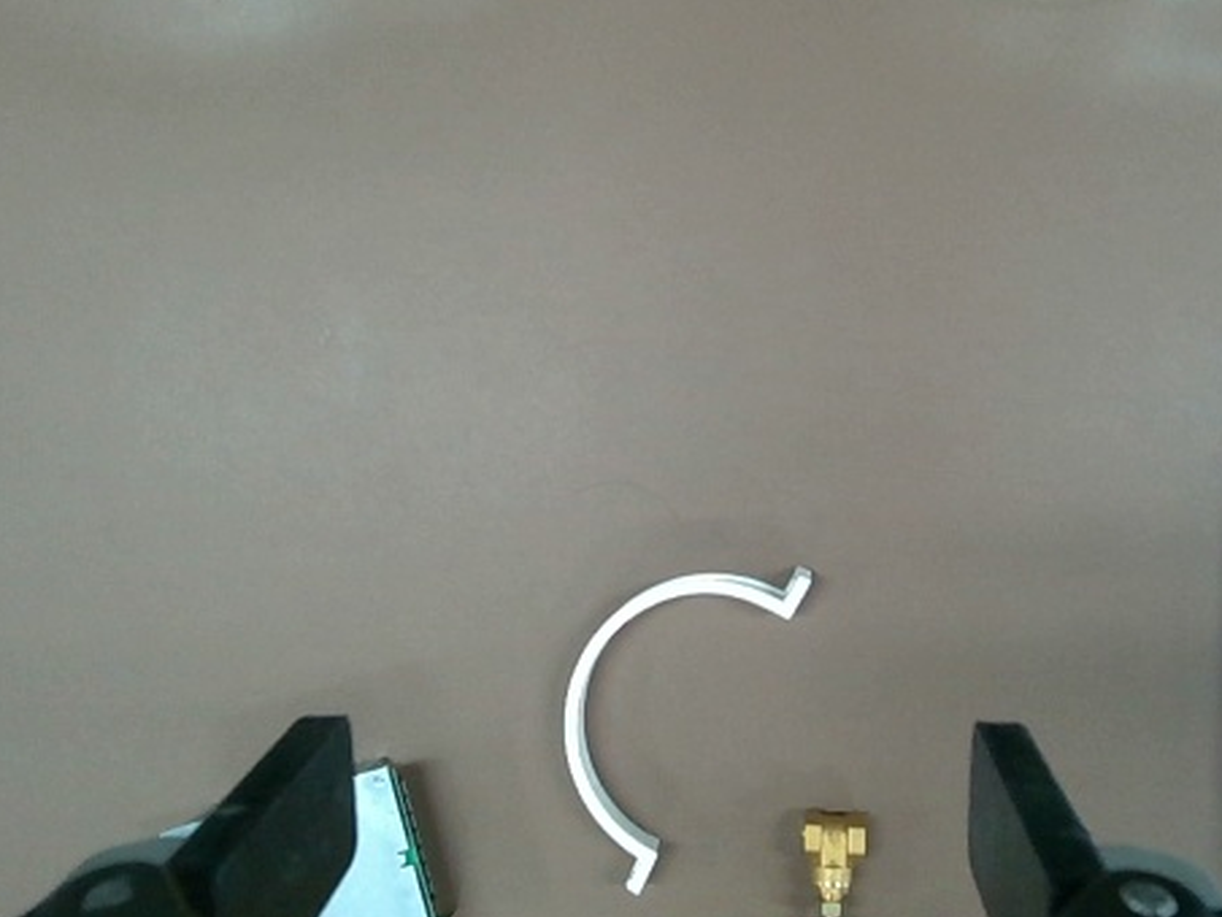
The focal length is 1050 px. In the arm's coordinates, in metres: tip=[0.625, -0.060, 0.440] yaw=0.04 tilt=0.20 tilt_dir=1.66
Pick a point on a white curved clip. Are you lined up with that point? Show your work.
White curved clip: at (758, 593)
Where the gripper would land: (721, 575)
Error right in the image ≈ 0.021 m
Error up in the image ≈ -0.010 m
Image right, in the arm's axes = (cos(yaw), sin(yaw)) = (cos(0.04), sin(0.04)) = (0.999, 0.040)
Image up, in the arm's axes = (-sin(yaw), cos(yaw)) = (-0.040, 0.999)
Move = error right × image right + error up × image up = 0.021 × (0.999, 0.040) + (-0.010) × (-0.040, 0.999) = (0.021, -0.009) m
Goal = tip + move = (0.625, -0.060) + (0.021, -0.009) = (0.646, -0.069) m
Length of the move = √(0.021² + (-0.009)²) = 0.023 m
Lined up (within 0.02 m)? 0.023 ≥ 0.02, so no
